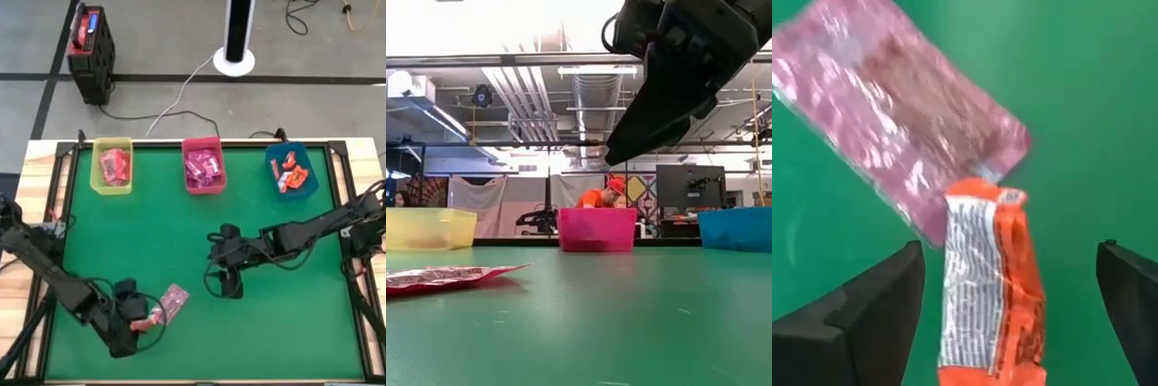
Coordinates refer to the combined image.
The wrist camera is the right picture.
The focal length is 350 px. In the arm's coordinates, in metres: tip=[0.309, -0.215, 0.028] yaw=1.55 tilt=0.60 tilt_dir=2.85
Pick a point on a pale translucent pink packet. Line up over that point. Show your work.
Pale translucent pink packet: pixel (887, 118)
Where the gripper would land: (1004, 258)
Offset right in the image ≈ -0.044 m
Offset up in the image ≈ 0.058 m
Image right, in the arm's axes = (cos(yaw), sin(yaw)) = (cos(1.55), sin(1.55)) = (0.021, 1.000)
Image up, in the arm's axes = (-sin(yaw), cos(yaw)) = (-1.000, 0.021)
Move = offset right × image right + offset up × image up = -0.044 × (0.021, 1.000) + 0.058 × (-1.000, 0.021) = (-0.059, -0.043) m
New position = tip + move = (0.309, -0.215) + (-0.059, -0.043) = (0.250, -0.258) m
Length of the move = √((-0.059)² + (-0.043)²) = 0.073 m
Lined up before moving (within 0.02 m)? 0.073 ≥ 0.02, so no
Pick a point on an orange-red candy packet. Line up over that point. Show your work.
Orange-red candy packet: pixel (989, 295)
Where the gripper would land: (1004, 258)
Offset right in the image ≈ -0.004 m
Offset up in the image ≈ -0.012 m
Image right, in the arm's axes = (cos(yaw), sin(yaw)) = (cos(1.55), sin(1.55)) = (0.021, 1.000)
Image up, in the arm's axes = (-sin(yaw), cos(yaw)) = (-1.000, 0.021)
Move = offset right × image right + offset up × image up = -0.004 × (0.021, 1.000) + (-0.012) × (-1.000, 0.021) = (0.012, -0.004) m
New position = tip + move = (0.309, -0.215) + (0.012, -0.004) = (0.321, -0.219) m
Length of the move = √(0.012² + (-0.004)²) = 0.013 m
Lined up before moving (within 0.02 m)? 0.013 < 0.02, so yes
